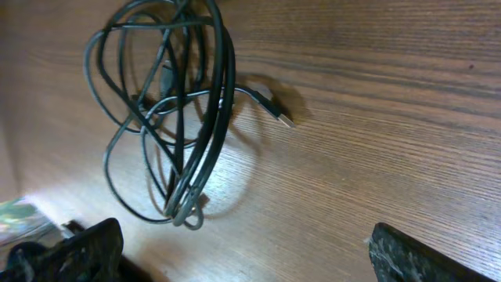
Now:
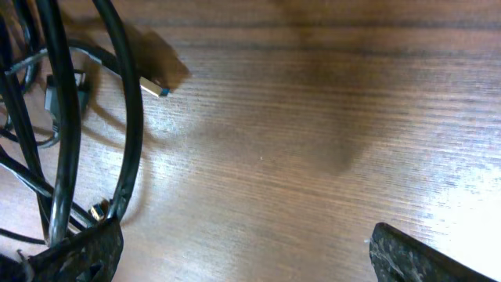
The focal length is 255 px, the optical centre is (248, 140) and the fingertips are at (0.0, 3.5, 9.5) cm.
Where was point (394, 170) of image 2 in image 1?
[442, 202]
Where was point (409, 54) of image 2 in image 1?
[458, 127]
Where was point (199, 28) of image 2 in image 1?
[320, 90]
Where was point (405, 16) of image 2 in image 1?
[457, 105]
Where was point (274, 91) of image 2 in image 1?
[362, 135]
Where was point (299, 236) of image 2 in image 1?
[358, 244]
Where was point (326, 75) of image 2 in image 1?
[401, 131]
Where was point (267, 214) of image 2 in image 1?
[337, 223]
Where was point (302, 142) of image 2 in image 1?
[376, 172]
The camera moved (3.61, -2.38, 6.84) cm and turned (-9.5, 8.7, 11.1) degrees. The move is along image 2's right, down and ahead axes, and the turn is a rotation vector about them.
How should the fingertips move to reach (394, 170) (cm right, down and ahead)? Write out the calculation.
Match in image 1: (442, 202)
Lens distortion: small
Corrected for the turn = (442, 202) rotated by (9.5, -8.7, -11.1) degrees = (388, 124)
Shift in y = 124 - 170 = -46 px
Pixels from centre = 124 - 140 = -16 px
Depth = (focal length * move down - pixels from centre * move ahead) / shift = (255 * (-2.38) - (-16) * 6.84) / (-46) = (-606.9 - (-109.44)) / (-46) = -497.46 / (-46) = 10.8 cm
Right of the camera = (x - centre x) * depth / focal length = (394 - 248) * 10.8 / 255 = 6.2 cm
Down from the camera = (y - centre y) * depth / focal length = (170 - 140) * 10.8 / 255 = 1.3 cm
From the fingertips = (right, down, depth) - fingertips = (6.2, 1.3, 10.8) - (0.0, 3.5, 9.5) = (6.2, -2.2, 1.3) cm
Between the fingers? no
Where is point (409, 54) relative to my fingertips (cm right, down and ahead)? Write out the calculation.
Match in image 1: (458, 127)
Lens distortion: small, but there's too little parallax to triangulate reliably
Depth by eye: about 8.8 cm
Right of the camera = (x - centre x) * depth / focal length = (409 - 248) * 8.8 / 255 = 5.6 cm
Down from the camera = (y - centre y) * depth / focal length = (54 - 140) * 8.8 / 255 = -3.0 cm
From the fingertips = (right, down, depth) - fingertips = (5.6, -3.0, 8.8) - (0.0, 3.5, 9.5) = (5.6, -6.5, -0.7) cm
Between the fingers? no
